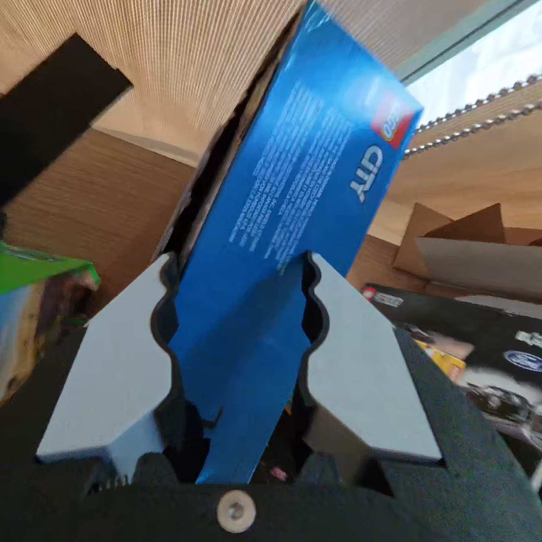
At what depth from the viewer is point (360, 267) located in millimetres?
468

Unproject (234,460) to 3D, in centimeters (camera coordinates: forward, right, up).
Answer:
(15.0, -1.8, -9.2)

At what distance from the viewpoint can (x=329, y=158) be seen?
14.5 centimetres

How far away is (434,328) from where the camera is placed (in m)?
0.342

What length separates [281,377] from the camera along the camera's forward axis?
6.03 inches

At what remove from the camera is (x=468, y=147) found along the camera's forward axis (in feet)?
0.976

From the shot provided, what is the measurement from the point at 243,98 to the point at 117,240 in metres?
0.256

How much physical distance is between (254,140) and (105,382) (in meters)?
0.102

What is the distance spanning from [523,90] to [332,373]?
0.777 ft

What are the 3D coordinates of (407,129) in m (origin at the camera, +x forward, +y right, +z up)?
(0.160, 0.061, 0.064)

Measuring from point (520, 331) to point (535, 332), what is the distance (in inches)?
0.44

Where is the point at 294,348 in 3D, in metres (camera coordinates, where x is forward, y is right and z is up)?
(0.154, 0.010, -0.037)

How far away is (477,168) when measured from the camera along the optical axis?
1.093 ft

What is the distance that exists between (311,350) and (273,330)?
0.063 metres

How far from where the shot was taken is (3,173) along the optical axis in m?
0.316

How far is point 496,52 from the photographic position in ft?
0.735

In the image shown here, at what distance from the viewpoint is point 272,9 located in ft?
0.735
